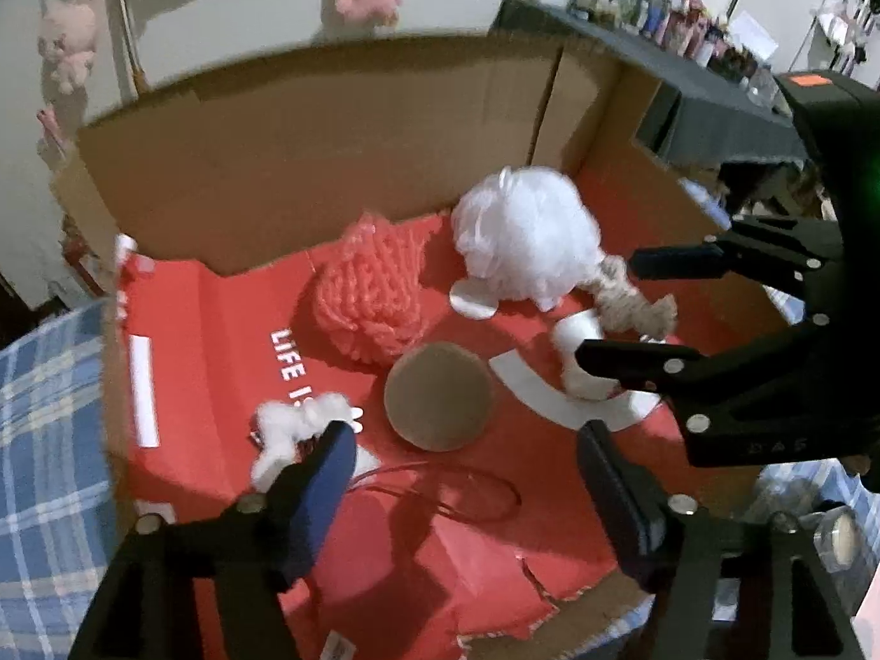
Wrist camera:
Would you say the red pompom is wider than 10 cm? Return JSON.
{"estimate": false}
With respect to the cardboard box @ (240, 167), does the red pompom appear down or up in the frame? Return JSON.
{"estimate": "down"}
